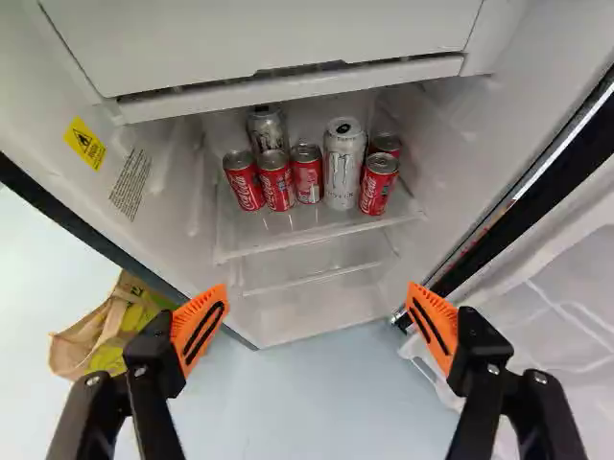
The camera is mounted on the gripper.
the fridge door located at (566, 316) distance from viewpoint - 23 centimetres
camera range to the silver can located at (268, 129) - 38 centimetres
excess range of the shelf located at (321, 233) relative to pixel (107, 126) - 22 centimetres
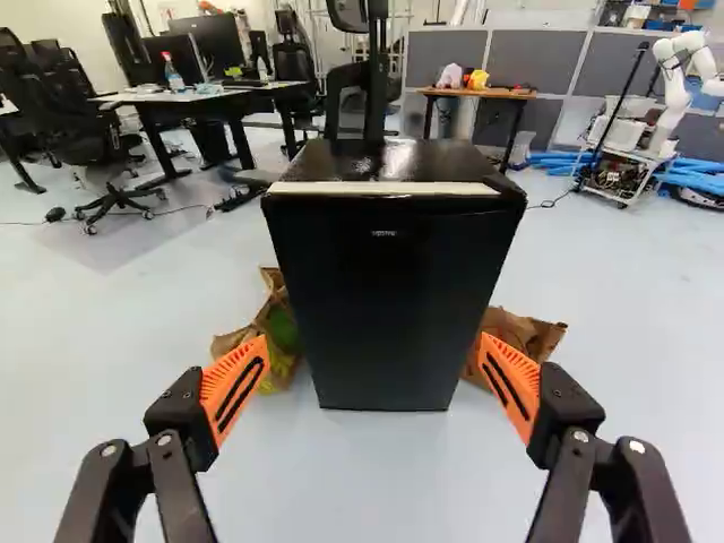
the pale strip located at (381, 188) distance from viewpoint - 50 centimetres
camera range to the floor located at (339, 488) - 80 centimetres
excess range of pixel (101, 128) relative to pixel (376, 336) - 91 centimetres
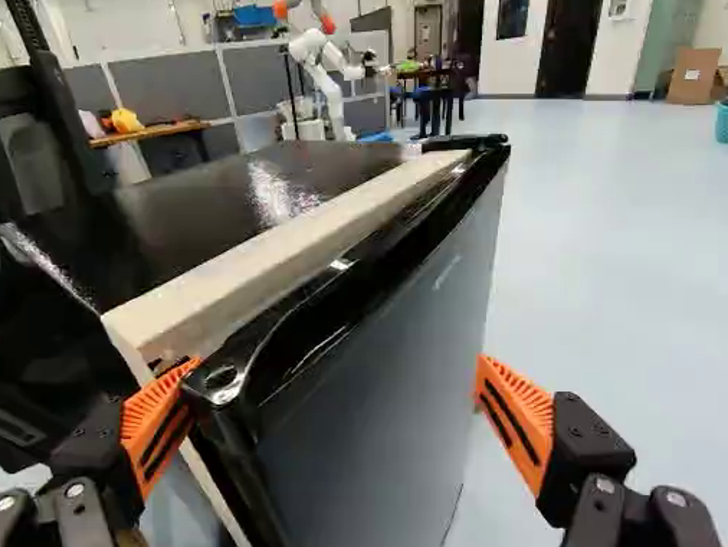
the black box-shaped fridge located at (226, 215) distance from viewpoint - 30 centimetres
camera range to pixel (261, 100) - 307 centimetres
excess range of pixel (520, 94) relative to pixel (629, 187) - 444 centimetres
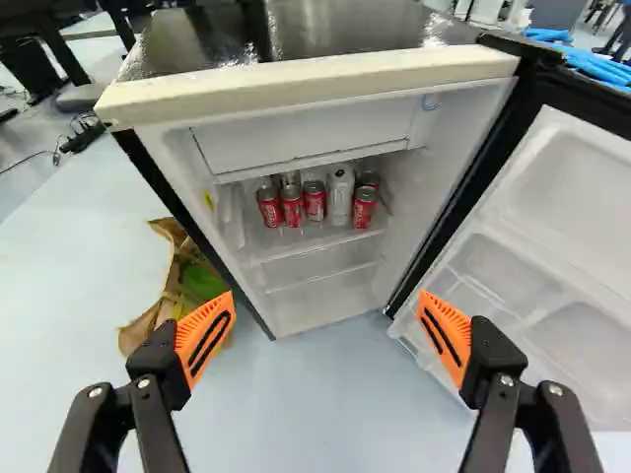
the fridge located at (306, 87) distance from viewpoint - 22 centimetres
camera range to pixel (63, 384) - 75 centimetres
